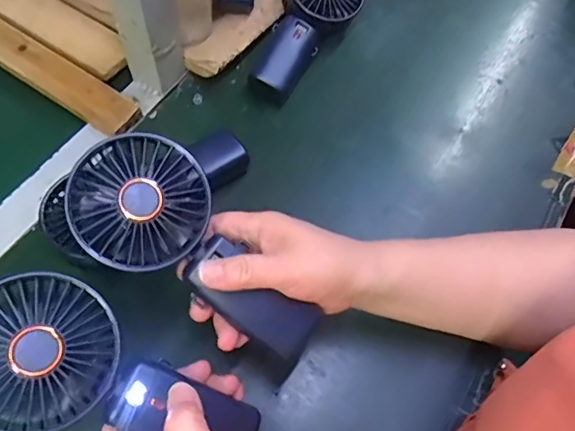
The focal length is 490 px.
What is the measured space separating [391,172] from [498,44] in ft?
0.748

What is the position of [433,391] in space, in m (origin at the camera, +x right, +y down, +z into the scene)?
(0.114, 0.138, 0.385)

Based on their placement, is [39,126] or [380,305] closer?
[380,305]

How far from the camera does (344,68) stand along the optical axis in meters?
0.536

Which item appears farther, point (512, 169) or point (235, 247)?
point (512, 169)

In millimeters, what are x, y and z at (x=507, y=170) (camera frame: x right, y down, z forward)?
(217, -44, 490)

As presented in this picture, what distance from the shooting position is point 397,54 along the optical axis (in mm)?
546

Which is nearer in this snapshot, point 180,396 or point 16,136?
point 180,396

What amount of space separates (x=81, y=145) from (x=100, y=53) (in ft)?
0.391

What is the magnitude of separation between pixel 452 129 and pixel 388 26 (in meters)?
0.154

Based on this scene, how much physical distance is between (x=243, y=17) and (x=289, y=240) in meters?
0.328

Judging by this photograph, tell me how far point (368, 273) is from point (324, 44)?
32.7 cm

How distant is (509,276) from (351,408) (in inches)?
6.11

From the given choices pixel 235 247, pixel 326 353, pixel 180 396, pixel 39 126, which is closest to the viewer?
pixel 180 396

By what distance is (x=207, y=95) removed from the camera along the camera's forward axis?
0.528 metres

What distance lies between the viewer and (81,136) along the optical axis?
18.65 inches

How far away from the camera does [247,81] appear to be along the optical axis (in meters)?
0.514

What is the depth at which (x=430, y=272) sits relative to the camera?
13.77 inches

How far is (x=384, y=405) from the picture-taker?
0.385 m

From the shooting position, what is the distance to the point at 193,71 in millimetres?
520

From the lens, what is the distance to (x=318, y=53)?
543 mm

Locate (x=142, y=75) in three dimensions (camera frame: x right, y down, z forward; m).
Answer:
(-0.147, -0.142, 0.503)

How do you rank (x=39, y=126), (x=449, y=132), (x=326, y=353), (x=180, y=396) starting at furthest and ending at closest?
(x=39, y=126), (x=449, y=132), (x=326, y=353), (x=180, y=396)
